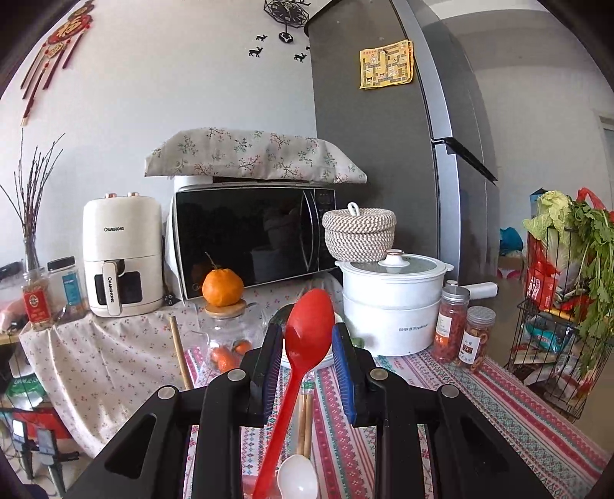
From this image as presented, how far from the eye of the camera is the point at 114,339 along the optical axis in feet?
1.318

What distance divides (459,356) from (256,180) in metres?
0.591

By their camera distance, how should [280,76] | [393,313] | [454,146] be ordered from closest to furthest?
[393,313] < [454,146] < [280,76]

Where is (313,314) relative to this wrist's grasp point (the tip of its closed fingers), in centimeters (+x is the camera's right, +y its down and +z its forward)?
(0.2, -1.1, 0.5)

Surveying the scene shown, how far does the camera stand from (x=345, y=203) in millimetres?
859

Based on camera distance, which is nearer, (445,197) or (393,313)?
(393,313)

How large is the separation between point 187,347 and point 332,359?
0.361m

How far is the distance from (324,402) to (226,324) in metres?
0.220

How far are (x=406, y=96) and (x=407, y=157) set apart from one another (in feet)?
0.714

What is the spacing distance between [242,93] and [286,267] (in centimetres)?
74.6

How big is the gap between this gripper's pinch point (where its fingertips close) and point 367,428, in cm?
24.6

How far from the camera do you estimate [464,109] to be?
56.3 centimetres

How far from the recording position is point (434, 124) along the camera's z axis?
51.7 centimetres

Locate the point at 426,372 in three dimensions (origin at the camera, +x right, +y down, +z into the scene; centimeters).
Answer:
(21.9, 19.0, 37.3)

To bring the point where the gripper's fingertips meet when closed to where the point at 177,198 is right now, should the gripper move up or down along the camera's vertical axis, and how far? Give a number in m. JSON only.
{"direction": "up", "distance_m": 0.187}

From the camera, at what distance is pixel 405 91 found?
54.8cm

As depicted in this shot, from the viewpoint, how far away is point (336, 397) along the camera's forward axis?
13.51 inches

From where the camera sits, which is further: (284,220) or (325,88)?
(325,88)

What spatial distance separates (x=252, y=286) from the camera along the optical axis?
0.577m

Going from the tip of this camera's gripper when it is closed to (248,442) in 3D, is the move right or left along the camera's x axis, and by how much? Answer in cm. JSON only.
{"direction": "left", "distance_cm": 8.2}

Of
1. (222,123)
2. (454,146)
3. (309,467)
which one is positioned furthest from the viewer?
(222,123)

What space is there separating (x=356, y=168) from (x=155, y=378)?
79.7 centimetres

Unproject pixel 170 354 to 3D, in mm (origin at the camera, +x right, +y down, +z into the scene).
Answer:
(-343, 209, 489)

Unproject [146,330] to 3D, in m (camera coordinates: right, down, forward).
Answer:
(-0.389, 0.144, 0.457)

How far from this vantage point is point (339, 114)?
31.41 inches

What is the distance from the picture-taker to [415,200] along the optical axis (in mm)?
639

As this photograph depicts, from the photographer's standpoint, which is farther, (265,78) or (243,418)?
(265,78)
